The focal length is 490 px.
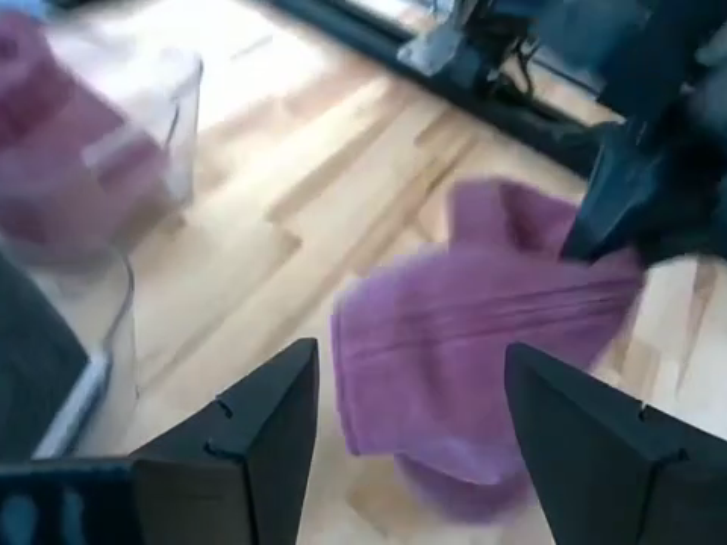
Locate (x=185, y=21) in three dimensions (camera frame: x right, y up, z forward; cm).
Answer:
(-19.5, 27.5, 54.2)

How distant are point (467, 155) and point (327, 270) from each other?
8.66 inches

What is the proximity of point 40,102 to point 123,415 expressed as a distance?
20.1cm

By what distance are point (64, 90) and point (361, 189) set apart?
0.231 metres

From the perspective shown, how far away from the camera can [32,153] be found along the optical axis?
302 millimetres

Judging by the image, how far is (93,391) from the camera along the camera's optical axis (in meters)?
0.201

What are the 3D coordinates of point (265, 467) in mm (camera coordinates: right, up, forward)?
(-13, -26, 66)

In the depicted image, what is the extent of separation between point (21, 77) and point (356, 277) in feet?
0.821

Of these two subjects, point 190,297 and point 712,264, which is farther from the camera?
point 712,264

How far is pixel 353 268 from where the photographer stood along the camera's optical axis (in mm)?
385

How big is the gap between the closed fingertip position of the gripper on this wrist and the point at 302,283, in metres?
0.263

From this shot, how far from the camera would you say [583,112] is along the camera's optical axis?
0.587 meters

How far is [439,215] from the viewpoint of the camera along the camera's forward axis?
44.2cm

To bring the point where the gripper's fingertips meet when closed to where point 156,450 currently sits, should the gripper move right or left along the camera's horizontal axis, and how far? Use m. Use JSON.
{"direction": "left", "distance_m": 0.038}

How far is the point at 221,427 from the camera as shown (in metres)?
0.066

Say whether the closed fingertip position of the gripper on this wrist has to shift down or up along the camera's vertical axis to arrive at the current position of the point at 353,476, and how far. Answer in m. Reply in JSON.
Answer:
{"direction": "down", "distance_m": 0.101}

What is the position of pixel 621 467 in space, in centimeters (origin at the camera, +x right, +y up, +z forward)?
(3.5, -2.7, 6.6)

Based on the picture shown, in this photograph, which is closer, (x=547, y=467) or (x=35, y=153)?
(x=547, y=467)

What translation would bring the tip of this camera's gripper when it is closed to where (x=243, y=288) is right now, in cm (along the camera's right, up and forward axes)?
(-9.8, 0.9, 24.3)

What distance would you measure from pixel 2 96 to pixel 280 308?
212 millimetres

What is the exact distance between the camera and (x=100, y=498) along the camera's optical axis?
0.116ft

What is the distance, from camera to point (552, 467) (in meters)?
0.085

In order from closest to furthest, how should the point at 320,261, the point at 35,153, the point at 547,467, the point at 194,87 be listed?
the point at 547,467 → the point at 35,153 → the point at 320,261 → the point at 194,87

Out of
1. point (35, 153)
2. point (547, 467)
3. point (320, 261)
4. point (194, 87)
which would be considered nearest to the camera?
point (547, 467)

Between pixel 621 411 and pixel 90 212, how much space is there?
1.075ft

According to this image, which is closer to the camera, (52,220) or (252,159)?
(52,220)

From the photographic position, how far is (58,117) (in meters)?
0.315
